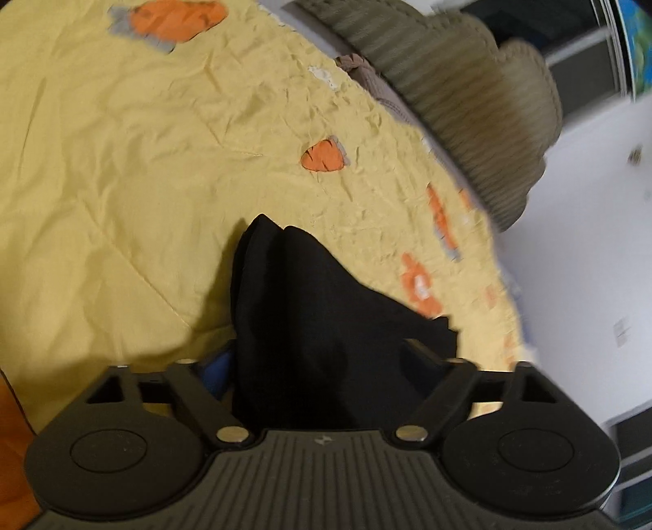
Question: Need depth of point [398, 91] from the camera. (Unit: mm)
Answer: 1147 mm.

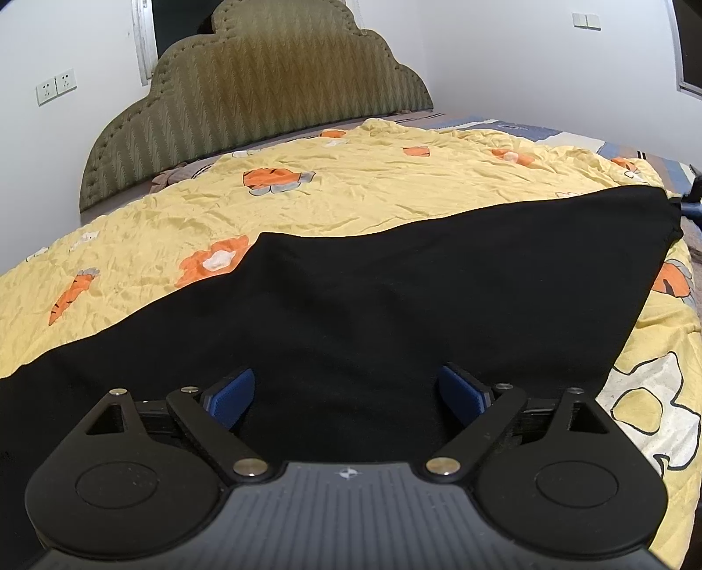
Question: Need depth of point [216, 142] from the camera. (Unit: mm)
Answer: 1168 mm.

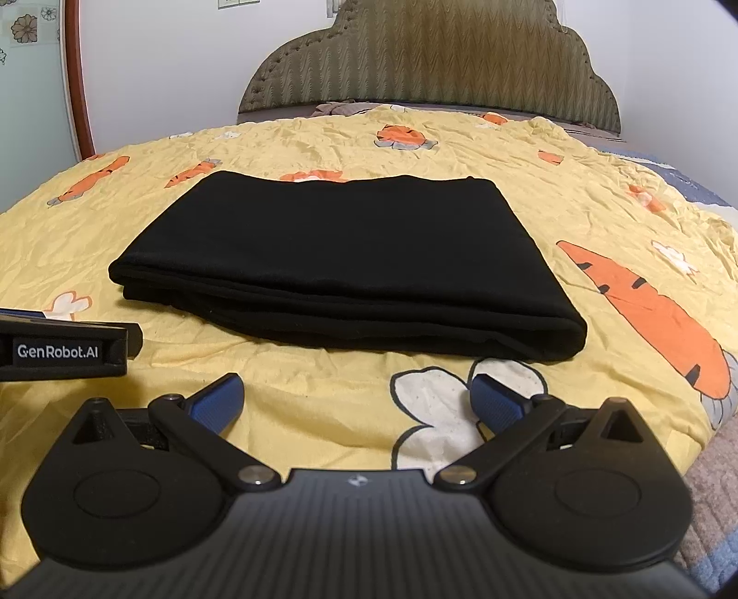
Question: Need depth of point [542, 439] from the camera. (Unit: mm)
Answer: 70 mm.

